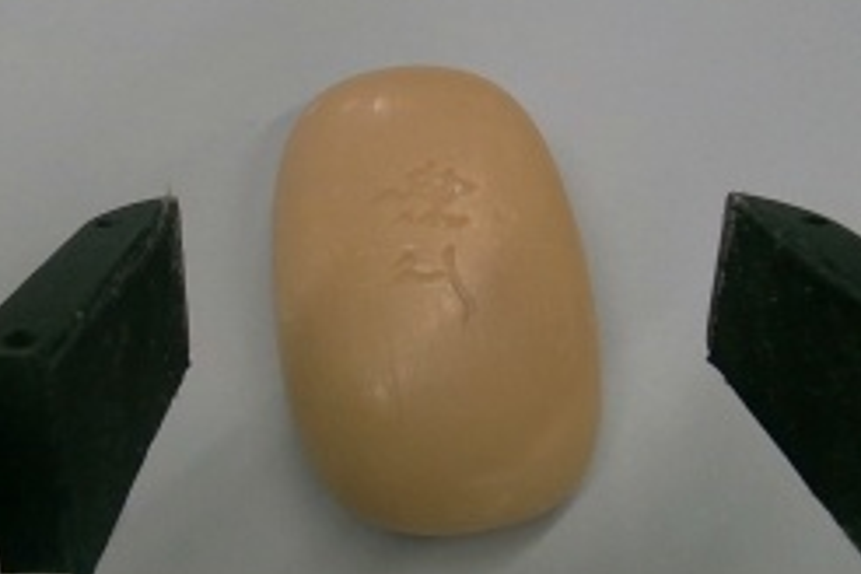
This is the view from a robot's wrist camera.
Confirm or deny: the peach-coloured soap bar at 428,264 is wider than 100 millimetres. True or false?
False
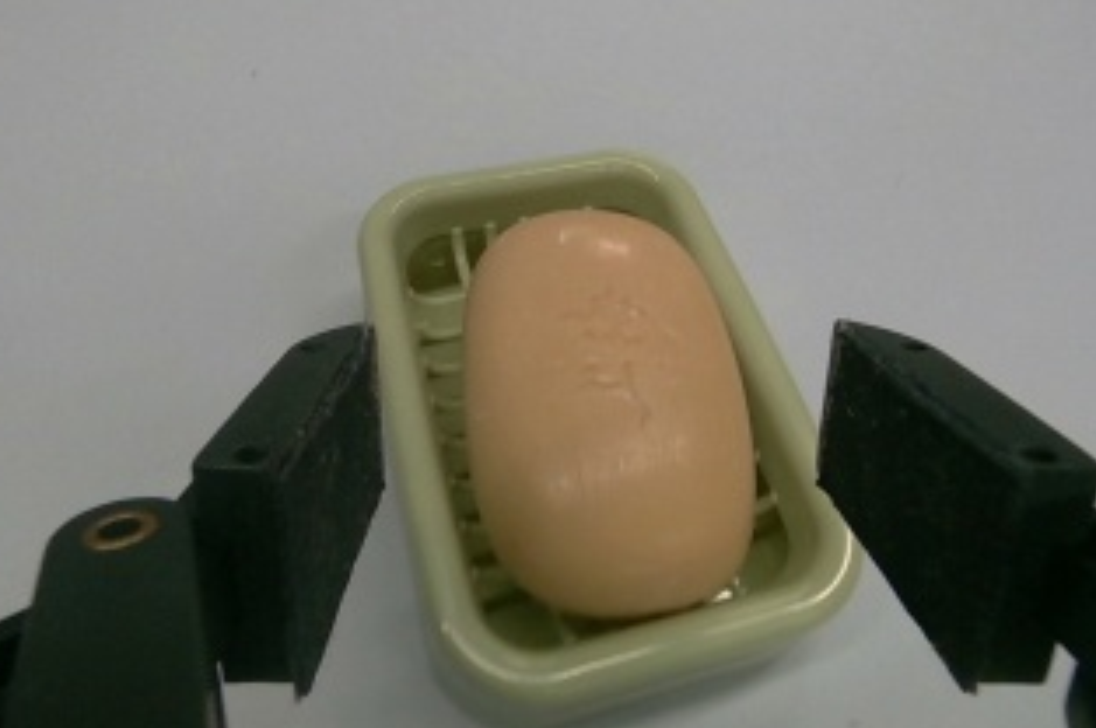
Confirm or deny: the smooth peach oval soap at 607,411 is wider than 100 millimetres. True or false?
False
